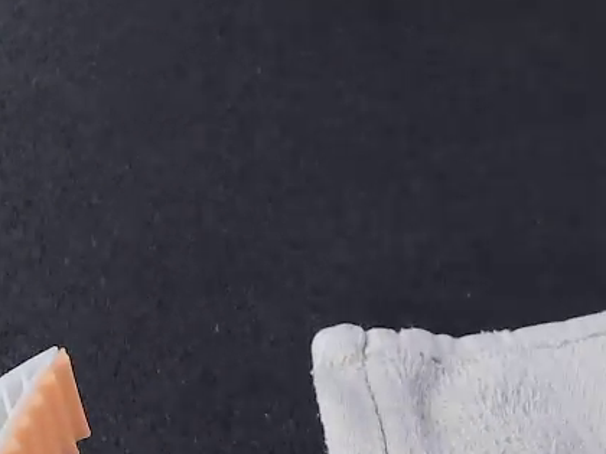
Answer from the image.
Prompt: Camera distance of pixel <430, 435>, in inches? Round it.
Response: 8 inches

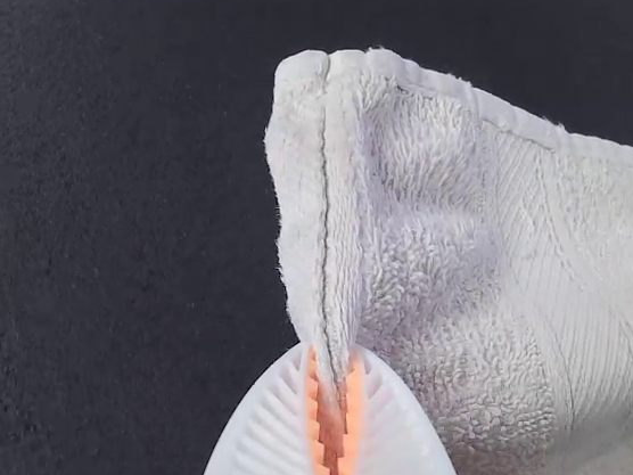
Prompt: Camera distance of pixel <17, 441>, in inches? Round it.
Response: 7 inches

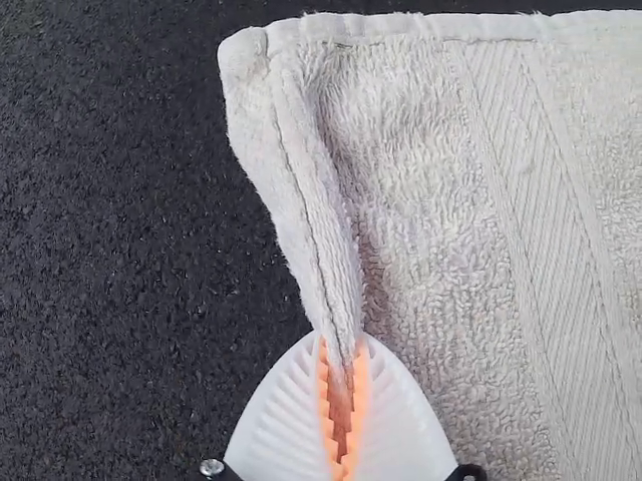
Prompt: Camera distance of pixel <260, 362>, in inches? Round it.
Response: 4 inches

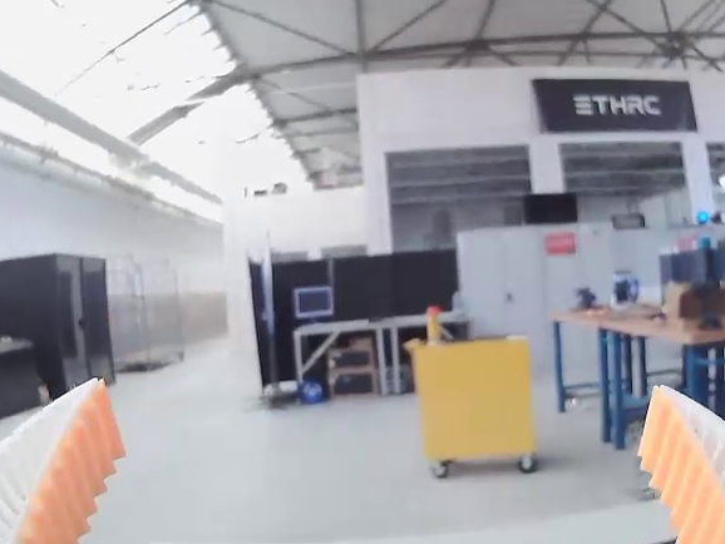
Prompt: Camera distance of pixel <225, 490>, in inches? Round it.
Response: 158 inches

